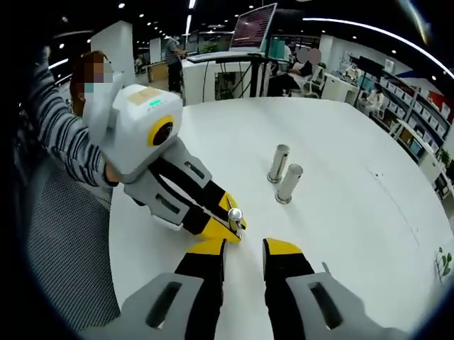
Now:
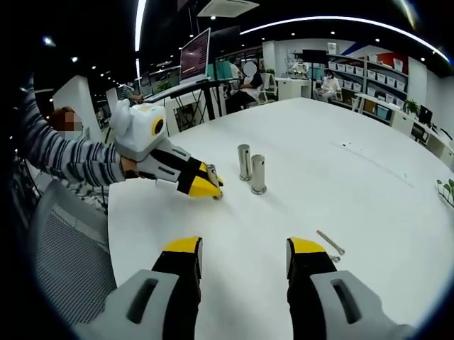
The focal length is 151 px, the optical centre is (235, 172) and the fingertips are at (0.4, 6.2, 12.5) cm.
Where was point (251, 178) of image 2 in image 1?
[279, 181]
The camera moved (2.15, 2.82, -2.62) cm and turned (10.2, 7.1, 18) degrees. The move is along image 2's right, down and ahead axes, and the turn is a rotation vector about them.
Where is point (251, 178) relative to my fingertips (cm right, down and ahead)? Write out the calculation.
Same point in image 1: (279, 181)
Lens distortion: small
Without the rotation = (279, 181) rotated by (-10.2, -7.1, -18) degrees = (265, 196)
Parallax in y = 196 - 178 = 18 px
Pixels from centre = 196 - 172 = 24 px
Depth = (focal length * move down - pixels from centre * move ahead) / parallax = (151 * 2.82 - 24 * (-2.62)) / 18 = (425.82 - (-62.88)) / 18 = 488.7 / 18 = 27.1 cm
Right of the camera = (x - centre x) * depth / focal length = (251 - 235) * 27.1 / 151 = 2.9 cm
Down from the camera = (y - centre y) * depth / focal length = (178 - 172) * 27.1 / 151 = 1.1 cm
Offset = (right, down, depth) - fingertips = (2.9, 1.1, 27.1) - (0.4, 6.2, 12.5) = (2.5, -5.1, 14.6) cm
Would closing now pinch that exact spot? no
